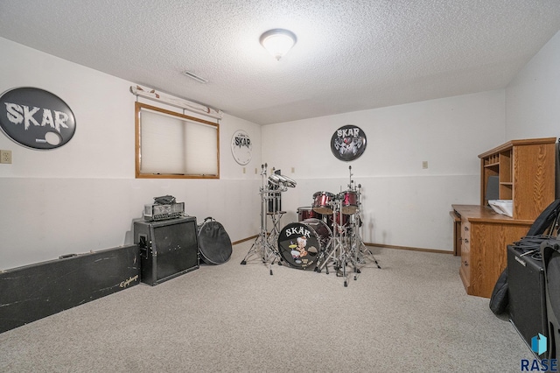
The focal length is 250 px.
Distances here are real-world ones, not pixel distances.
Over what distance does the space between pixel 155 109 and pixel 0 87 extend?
56.6 inches

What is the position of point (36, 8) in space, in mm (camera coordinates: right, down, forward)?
(-1756, -1283, 1774)

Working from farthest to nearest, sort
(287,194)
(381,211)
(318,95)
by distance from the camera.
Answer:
(287,194), (381,211), (318,95)

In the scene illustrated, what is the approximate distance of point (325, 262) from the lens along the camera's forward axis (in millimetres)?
3143

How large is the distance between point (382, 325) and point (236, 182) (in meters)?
3.49

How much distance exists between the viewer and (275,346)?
1696 mm

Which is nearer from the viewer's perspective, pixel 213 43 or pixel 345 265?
pixel 213 43

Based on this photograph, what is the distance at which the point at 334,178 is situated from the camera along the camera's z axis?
4742 mm

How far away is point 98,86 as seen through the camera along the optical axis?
9.22ft

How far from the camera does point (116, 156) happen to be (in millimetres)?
2984

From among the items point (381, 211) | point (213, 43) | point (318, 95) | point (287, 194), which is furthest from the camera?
point (287, 194)

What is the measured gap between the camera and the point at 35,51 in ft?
7.73

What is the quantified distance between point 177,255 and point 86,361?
1.50m

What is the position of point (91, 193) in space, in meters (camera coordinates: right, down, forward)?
(-2.10, 0.08, 2.74)

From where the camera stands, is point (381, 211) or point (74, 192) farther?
point (381, 211)

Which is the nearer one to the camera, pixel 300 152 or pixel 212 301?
pixel 212 301

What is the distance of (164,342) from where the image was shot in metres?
1.75

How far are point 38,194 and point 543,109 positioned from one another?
4943 millimetres

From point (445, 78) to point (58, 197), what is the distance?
4592 mm

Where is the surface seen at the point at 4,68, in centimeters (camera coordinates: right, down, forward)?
(-244, -104, 218)

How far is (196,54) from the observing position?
2449 millimetres

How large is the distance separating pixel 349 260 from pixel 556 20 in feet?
9.89

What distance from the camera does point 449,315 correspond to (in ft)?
6.73
